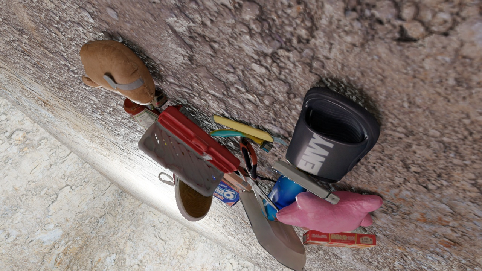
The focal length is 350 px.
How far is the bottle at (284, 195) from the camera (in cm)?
74.2
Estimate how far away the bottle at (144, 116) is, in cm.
86.8
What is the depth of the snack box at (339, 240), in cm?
80.9
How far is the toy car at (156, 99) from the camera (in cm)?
75.6
